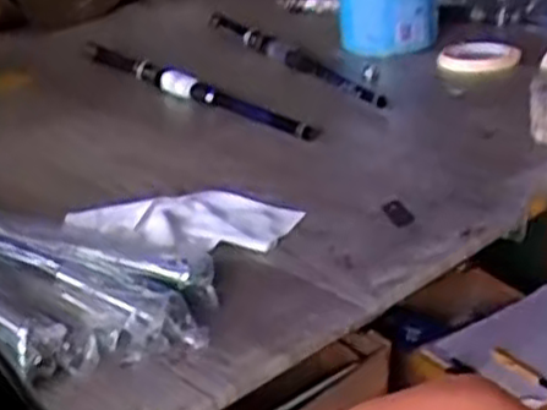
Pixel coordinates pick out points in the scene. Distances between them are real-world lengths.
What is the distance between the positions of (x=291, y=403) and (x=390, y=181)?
701 mm

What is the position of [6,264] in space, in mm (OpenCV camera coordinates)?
(-186, 42, 606)

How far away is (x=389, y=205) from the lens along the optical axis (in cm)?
68.5

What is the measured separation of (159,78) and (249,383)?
1.881 ft

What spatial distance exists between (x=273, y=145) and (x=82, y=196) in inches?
7.07

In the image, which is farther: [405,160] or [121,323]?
[405,160]

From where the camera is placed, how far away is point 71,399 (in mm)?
489

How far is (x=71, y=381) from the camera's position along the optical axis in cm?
50.6

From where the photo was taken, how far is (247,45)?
3.665 ft

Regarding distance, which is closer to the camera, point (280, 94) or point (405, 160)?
point (405, 160)

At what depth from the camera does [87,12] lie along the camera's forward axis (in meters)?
1.41

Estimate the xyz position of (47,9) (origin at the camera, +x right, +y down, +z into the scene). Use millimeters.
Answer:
(-363, -314, 1386)

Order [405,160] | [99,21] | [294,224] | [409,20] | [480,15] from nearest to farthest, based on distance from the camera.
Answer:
[294,224] < [405,160] < [409,20] < [480,15] < [99,21]

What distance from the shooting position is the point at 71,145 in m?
0.85

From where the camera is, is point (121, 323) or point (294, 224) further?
point (294, 224)

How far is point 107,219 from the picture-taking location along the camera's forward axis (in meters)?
0.70

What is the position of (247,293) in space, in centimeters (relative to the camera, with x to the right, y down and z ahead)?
(-1.7, 5.9, 58.6)

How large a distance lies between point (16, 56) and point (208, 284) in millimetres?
774

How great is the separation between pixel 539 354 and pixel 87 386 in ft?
3.29

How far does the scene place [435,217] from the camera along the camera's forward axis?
0.65 meters

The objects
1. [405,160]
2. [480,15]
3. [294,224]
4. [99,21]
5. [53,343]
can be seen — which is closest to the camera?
[53,343]

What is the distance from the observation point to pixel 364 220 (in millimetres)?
663

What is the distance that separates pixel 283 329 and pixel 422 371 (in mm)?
852
